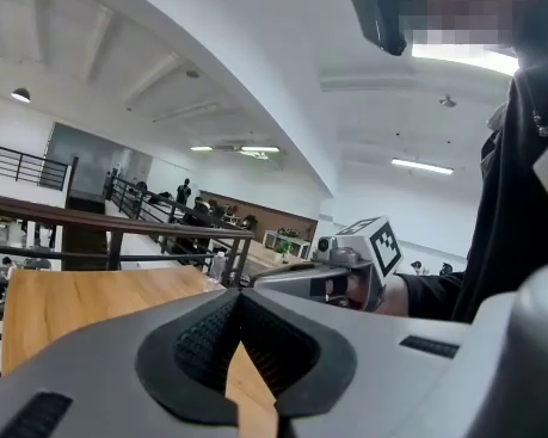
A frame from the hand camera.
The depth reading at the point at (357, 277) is twenty centimetres.
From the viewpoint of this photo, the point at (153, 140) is four hundred forty-one centimetres away.
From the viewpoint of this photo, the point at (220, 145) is four hundred ninety-four centimetres away.
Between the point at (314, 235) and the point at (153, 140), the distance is five hundred fifty-three centimetres.
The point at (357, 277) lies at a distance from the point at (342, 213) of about four hundred sixty-six centimetres.
